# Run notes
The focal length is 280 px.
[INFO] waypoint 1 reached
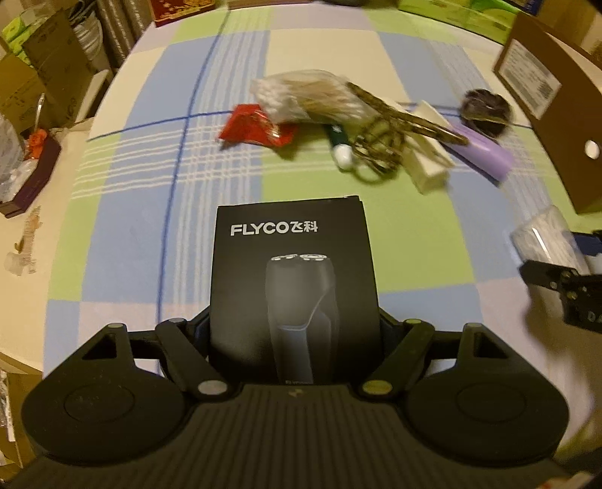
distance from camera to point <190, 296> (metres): 0.169
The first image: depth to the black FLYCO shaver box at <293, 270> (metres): 0.125
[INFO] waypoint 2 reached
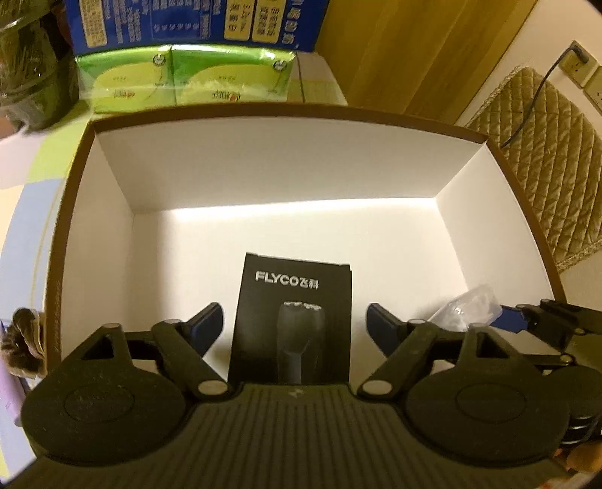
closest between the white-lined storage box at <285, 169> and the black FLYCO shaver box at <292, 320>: black FLYCO shaver box
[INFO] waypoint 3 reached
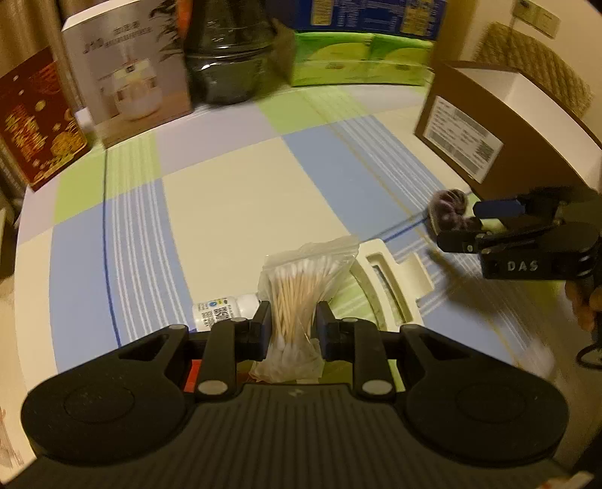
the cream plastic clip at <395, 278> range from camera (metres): 0.197
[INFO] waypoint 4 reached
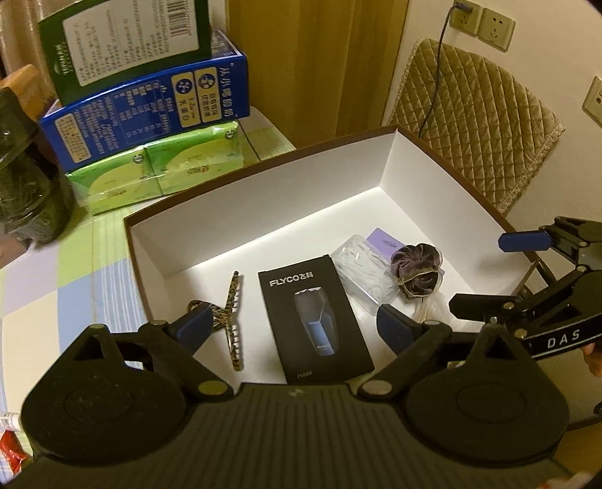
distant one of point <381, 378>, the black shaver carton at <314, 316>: black shaver carton at <314, 316>
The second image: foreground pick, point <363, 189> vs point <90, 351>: point <90, 351>
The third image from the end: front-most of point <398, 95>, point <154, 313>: point <154, 313>
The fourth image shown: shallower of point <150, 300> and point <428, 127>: point <150, 300>
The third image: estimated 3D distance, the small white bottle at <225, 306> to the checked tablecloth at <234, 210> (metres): 0.103
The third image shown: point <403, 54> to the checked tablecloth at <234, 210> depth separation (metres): 0.117
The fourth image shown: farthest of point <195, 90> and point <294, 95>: point <294, 95>
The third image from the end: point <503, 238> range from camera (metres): 0.216
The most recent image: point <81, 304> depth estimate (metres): 0.281
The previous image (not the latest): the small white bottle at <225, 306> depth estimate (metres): 0.182
